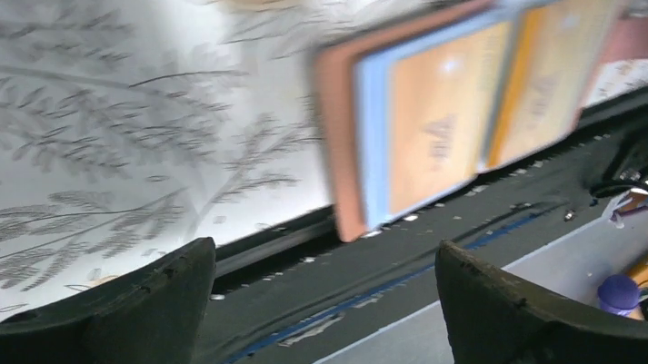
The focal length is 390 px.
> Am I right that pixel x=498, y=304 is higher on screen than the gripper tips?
no
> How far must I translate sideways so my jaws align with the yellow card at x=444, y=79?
right 4.9 cm
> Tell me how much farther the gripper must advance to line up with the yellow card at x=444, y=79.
5.4 cm
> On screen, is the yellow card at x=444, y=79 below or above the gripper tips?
above
